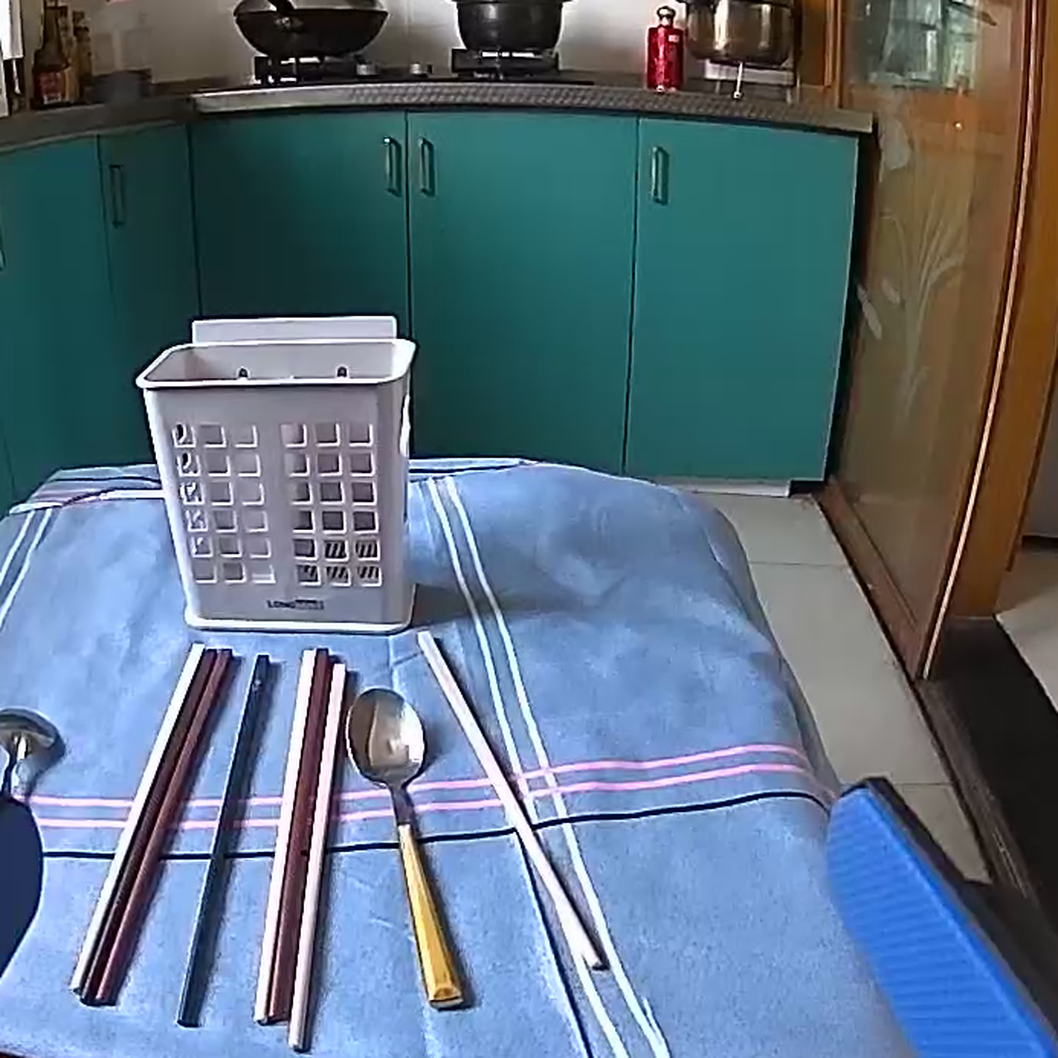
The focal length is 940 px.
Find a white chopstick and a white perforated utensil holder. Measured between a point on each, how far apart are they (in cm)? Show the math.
White chopstick: pixel (568, 918), depth ≈ 35.6 cm
White perforated utensil holder: pixel (280, 428), depth ≈ 48.7 cm
Offset across the image ≈ 25.0 cm
Depth offset = 48.7 − 35.6 = 13.1 cm
Straight-line distance = √(offset across the image² + depth offset²) = √(25.0² + 13.1²) = 28.2 cm
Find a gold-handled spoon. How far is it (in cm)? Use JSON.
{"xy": [380, 732], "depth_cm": 44.2}
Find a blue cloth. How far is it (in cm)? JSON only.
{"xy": [593, 606], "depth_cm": 56.8}
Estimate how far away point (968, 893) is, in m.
0.082
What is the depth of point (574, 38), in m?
1.937
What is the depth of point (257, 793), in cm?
42.7
